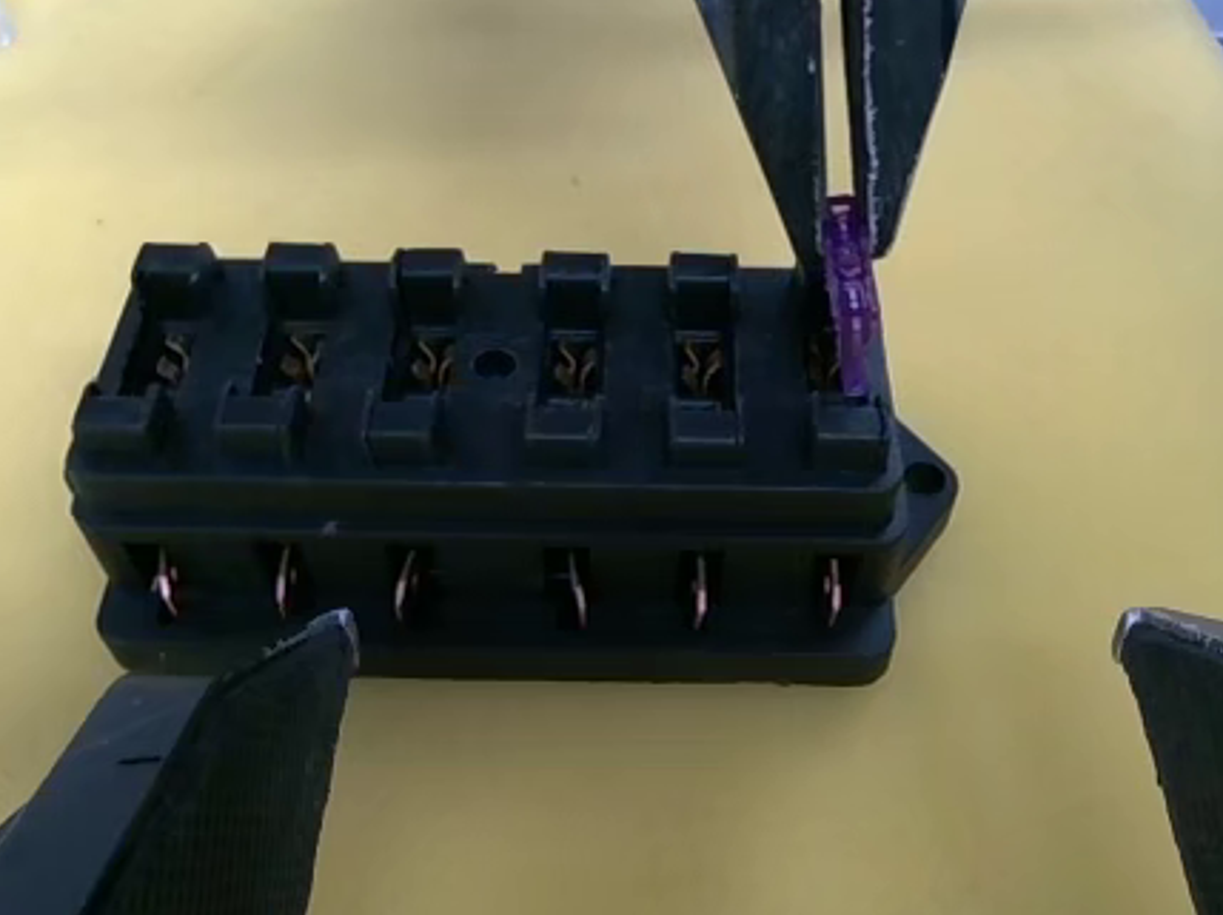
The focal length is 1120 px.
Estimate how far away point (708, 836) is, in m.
0.121
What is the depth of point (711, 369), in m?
0.126
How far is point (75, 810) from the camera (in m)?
0.065
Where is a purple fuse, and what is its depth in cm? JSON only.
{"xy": [845, 226], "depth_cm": 11.8}
